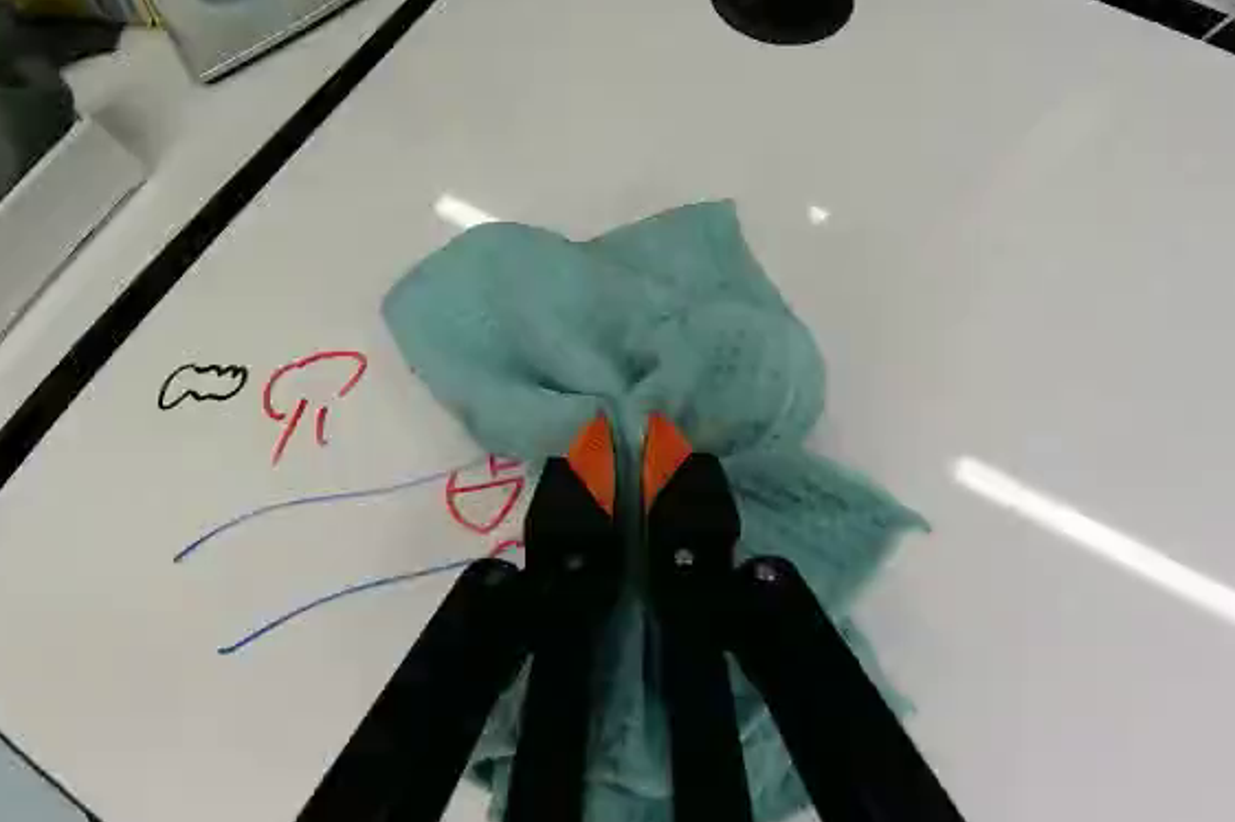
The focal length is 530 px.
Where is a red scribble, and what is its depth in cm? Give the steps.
Location: (455, 489)
Opposite edges: (448, 512), (523, 479)
Apparent size = √((523 − 448)² + (512 − 479)²) = 82 px
True size ≈ 3.3 cm
Depth = focal length × true size ÷ apparent size = 530 × 3.3 ÷ 82 = 21.3 cm
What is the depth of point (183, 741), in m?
0.185
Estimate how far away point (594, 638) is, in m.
0.111
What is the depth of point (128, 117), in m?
0.355
